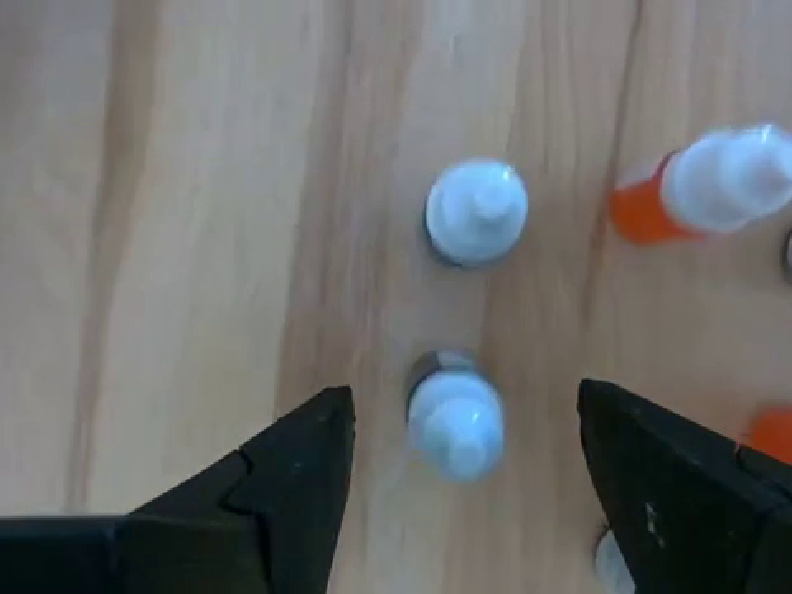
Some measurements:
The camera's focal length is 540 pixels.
Input: Gripper needs to face the white-capped dropper bottle at pixel (x=718, y=183). What's the shift across and up/down?
A. 42 mm to the left / 44 mm up B. 42 mm to the right / 44 mm up C. 42 mm to the left / 44 mm down D. 42 mm to the right / 44 mm down
Output: B. 42 mm to the right / 44 mm up
Input: Up or down, and how much, to bring the fingers in line with the white ribbed cap at pixel (x=477, y=198) in the wrist camera picture?
A. 42 mm up B. 42 mm down
Output: A. 42 mm up
